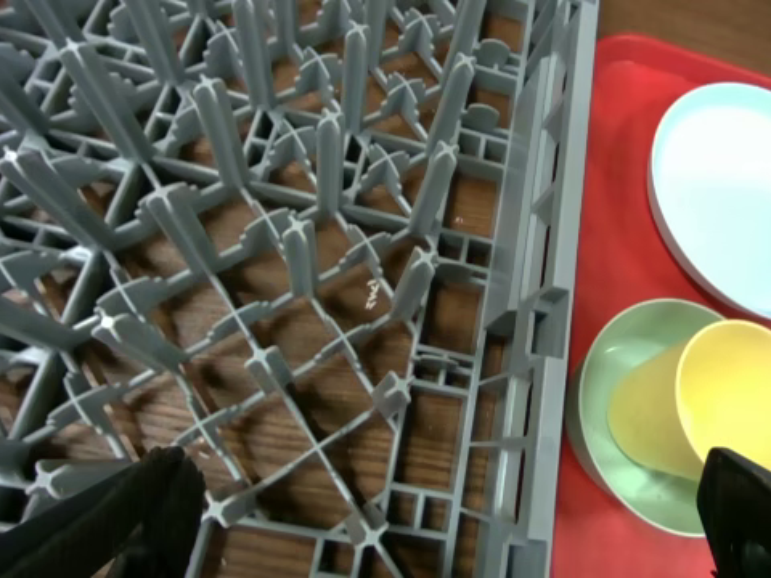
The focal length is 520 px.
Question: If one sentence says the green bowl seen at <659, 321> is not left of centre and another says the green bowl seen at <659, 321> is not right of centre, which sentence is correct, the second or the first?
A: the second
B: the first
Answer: B

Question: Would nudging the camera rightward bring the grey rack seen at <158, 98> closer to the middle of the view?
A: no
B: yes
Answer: A

